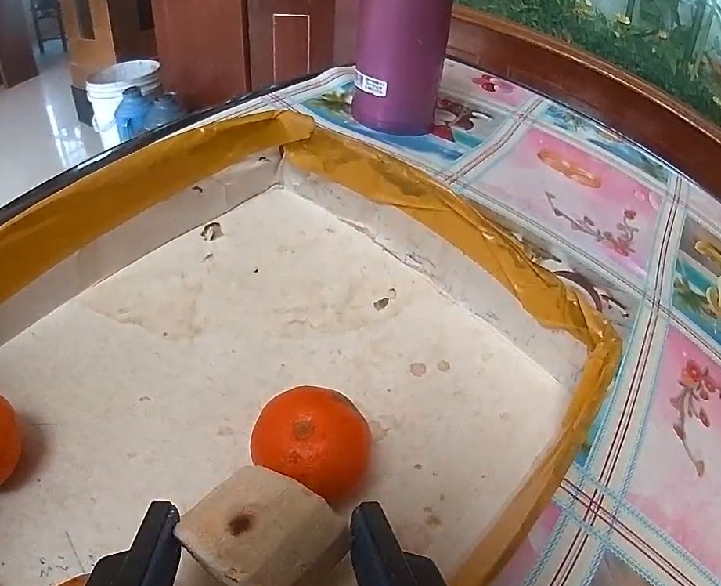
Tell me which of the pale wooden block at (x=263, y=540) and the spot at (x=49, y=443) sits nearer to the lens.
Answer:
pale wooden block at (x=263, y=540)
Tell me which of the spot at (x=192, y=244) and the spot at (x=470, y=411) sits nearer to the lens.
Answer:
spot at (x=470, y=411)
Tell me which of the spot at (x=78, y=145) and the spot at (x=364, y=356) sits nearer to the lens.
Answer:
spot at (x=364, y=356)
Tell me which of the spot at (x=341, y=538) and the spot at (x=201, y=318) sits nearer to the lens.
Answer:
spot at (x=341, y=538)
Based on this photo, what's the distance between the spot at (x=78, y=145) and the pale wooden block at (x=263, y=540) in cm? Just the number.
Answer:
229.1
